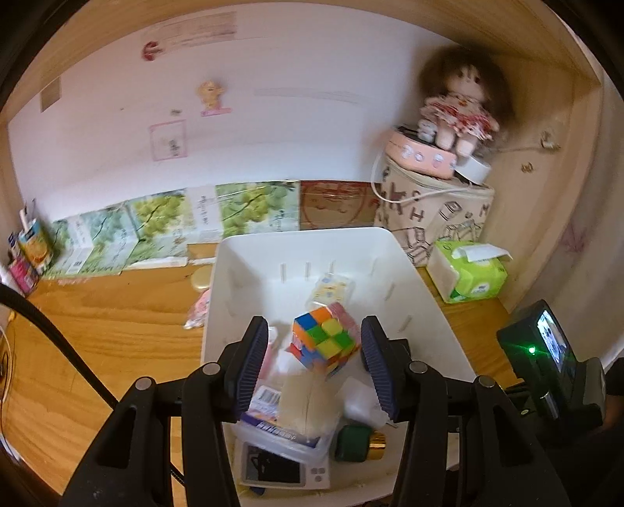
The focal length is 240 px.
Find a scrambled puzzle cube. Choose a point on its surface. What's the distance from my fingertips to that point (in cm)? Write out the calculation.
Where the fingertips would meet: at (312, 323), depth ≈ 13.1 cm
Scrambled puzzle cube: at (326, 335), depth ≈ 22.5 cm
Ahead = object depth − fingertip depth = 22.5 − 13.1 = 9.4 cm
Right of the fingertips ≈ 1.3 cm
Down from the fingertips ≈ 3.8 cm
Distance = √(ahead² + right² + down²) = √(9.4² + 1.3² + 3.8²) = 10.2 cm
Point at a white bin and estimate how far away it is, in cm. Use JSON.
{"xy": [267, 275], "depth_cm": 36.5}
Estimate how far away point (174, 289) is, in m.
0.347
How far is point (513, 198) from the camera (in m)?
0.307
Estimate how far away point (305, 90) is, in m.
0.323
